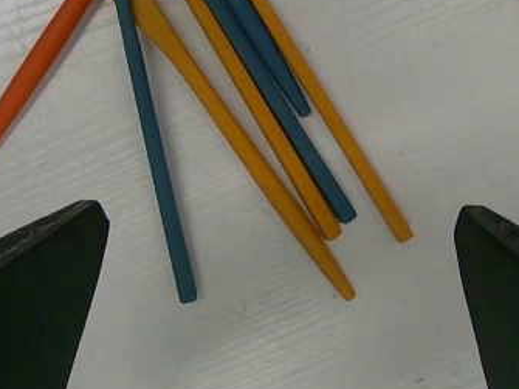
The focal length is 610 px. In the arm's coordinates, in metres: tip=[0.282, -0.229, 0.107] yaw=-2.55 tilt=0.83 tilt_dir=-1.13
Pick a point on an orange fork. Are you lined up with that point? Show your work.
Orange fork: pixel (37, 64)
Where the gripper would land if lowered straight down: (254, 175)
Error right in the image ≈ -0.079 m
Error up in the image ≈ 0.042 m
Image right, in the arm's axes = (cos(yaw), sin(yaw)) = (cos(-2.55), sin(-2.55)) = (-0.830, -0.558)
Image up, in the arm's axes = (-sin(yaw), cos(yaw)) = (0.558, -0.830)
Move = error right × image right + error up × image up = -0.079 × (-0.830, -0.558) + 0.042 × (0.558, -0.830) = (0.089, 0.009) m
Target = tip + move = (0.282, -0.229) + (0.089, 0.009) = (0.371, -0.220) m
Length of the move = √(0.089² + 0.009²) = 0.089 m
Lined up (within 0.02 m)? 0.089 ≥ 0.02, so no
